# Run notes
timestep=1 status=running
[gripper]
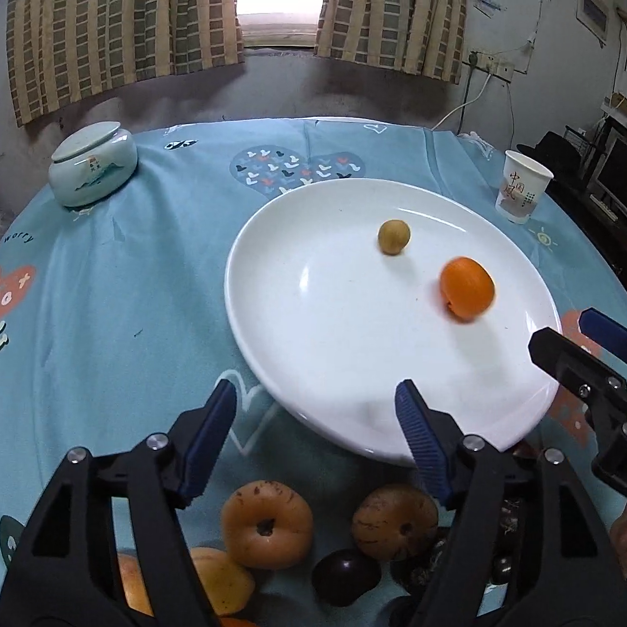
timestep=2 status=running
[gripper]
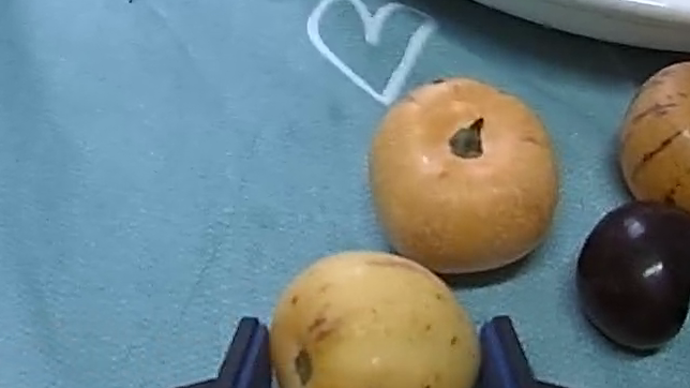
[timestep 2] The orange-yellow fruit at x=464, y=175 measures 4.1 cm across.
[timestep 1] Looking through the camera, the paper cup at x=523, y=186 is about 27.7 cm away.
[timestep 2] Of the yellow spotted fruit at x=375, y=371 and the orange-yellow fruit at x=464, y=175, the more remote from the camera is the orange-yellow fruit.
